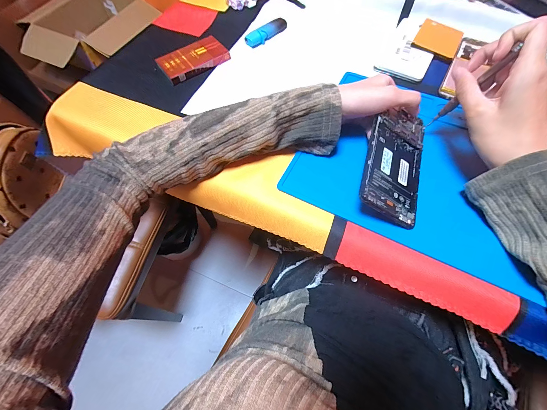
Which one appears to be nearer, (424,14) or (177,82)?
(177,82)

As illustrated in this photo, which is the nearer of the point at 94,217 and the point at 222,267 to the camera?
the point at 94,217

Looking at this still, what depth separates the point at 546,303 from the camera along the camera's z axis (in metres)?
0.22

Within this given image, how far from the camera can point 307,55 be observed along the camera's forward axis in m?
0.41

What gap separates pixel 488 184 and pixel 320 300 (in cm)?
21.9

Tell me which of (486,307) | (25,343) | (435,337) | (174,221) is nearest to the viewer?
(25,343)

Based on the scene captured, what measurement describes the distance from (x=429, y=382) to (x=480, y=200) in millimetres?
196

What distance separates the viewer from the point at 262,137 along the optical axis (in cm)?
27.0

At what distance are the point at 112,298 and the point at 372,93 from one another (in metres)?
0.63

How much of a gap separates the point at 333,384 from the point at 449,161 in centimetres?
27.5

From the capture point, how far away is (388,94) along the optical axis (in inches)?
10.22

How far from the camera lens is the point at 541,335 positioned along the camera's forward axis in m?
0.22

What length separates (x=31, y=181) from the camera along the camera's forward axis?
1.451ft

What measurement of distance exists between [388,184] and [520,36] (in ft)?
0.52

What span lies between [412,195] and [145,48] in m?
0.47

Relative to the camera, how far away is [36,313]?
14.5 cm

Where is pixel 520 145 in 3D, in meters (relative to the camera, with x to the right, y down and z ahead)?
(0.212, -0.051, 0.211)

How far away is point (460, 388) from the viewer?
28.1 centimetres

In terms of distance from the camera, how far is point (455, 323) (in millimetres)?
299

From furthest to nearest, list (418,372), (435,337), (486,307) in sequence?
1. (435,337)
2. (418,372)
3. (486,307)

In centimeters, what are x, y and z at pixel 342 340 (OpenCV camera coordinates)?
(7.5, 14.8, 26.9)

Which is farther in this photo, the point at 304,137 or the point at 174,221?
the point at 174,221

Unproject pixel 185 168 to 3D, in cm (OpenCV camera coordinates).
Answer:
(-9.5, -3.9, 26.6)
